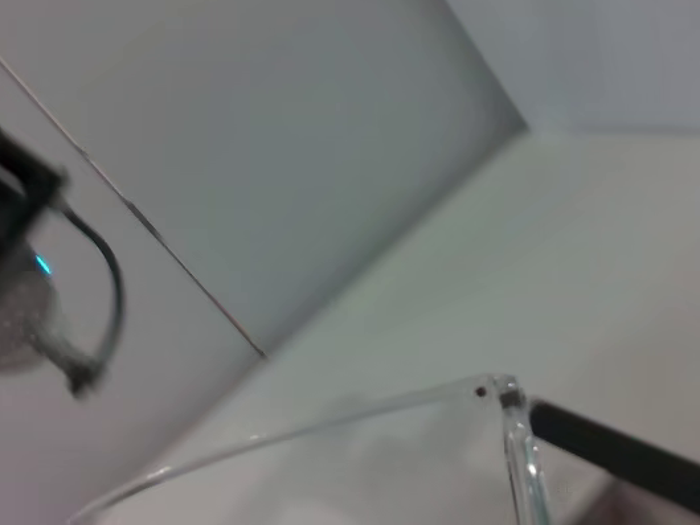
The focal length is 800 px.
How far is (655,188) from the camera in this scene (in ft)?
2.032

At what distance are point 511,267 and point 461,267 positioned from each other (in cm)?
6.4

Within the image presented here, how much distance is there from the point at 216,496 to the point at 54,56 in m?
0.383

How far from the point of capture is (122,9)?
0.667 metres

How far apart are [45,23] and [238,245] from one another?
0.249 m

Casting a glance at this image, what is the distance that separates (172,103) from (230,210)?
0.109 metres

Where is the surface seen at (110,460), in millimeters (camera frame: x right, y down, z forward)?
(-225, 187, 760)

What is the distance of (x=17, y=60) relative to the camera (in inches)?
25.62

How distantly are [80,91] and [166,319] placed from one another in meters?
0.216

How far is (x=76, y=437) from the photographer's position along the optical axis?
29.29 inches

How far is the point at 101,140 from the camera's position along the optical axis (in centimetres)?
68.7

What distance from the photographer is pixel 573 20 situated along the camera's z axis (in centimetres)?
62.2

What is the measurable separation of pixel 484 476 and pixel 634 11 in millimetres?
336

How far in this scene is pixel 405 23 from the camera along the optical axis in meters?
0.749

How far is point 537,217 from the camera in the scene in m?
0.699

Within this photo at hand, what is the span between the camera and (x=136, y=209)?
71.2 centimetres

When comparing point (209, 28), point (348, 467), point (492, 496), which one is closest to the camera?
point (492, 496)

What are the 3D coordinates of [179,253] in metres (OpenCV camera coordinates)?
(-0.157, -0.009, 0.734)

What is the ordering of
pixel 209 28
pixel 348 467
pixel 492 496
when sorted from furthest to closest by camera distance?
1. pixel 209 28
2. pixel 348 467
3. pixel 492 496

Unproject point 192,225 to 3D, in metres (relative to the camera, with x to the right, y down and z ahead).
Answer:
(-0.144, -0.034, 0.731)

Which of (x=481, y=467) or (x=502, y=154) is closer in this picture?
(x=481, y=467)

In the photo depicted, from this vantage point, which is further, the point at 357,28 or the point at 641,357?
the point at 357,28

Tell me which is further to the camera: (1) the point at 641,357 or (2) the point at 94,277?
(2) the point at 94,277
